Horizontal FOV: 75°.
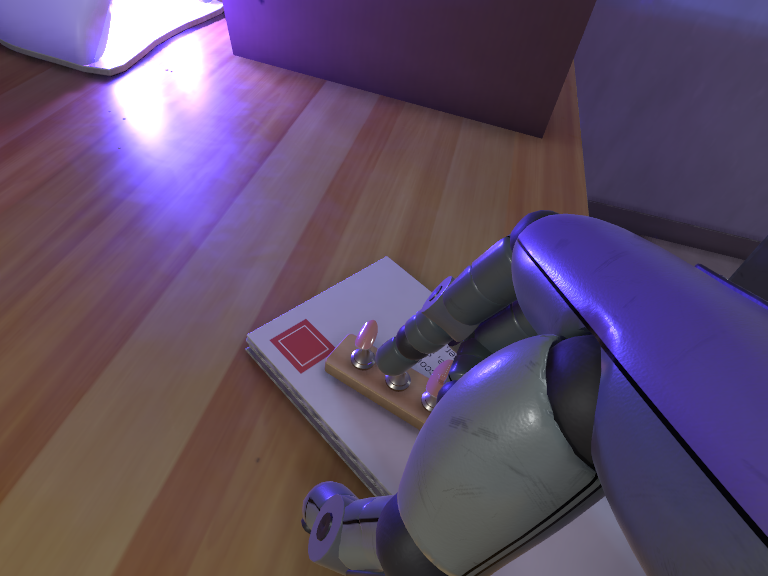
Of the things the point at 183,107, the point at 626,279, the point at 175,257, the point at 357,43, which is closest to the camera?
the point at 626,279

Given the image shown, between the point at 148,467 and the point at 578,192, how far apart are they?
395mm

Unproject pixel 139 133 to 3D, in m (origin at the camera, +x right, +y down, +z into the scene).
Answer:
(-0.207, -0.131, 0.426)

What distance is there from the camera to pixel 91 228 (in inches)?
13.43

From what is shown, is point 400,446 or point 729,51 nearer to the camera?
point 400,446

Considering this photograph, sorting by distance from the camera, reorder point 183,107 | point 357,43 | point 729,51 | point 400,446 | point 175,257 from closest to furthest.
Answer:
point 400,446, point 175,257, point 183,107, point 357,43, point 729,51

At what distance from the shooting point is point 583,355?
7.9 cm

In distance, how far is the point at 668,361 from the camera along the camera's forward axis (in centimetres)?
6.6

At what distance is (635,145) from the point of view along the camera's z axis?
1.518 metres

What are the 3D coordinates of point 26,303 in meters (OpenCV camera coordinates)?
(-0.208, 0.009, 0.292)

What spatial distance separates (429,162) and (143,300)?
0.268 meters

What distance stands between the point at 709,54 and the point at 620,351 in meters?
1.607

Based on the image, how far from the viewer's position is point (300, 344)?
28.1 centimetres

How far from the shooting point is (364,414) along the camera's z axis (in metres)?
0.256

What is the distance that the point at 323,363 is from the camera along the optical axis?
275 mm

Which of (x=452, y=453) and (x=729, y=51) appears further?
(x=729, y=51)

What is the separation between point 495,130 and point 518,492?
48.2cm

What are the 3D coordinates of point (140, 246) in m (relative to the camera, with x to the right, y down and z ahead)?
(-0.162, -0.028, 0.335)

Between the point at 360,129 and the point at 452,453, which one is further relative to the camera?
the point at 360,129

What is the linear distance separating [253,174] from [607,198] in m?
1.522

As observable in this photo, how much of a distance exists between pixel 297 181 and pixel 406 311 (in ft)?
0.541

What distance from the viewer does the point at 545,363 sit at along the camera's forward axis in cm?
8.1

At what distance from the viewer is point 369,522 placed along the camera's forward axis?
0.111 metres
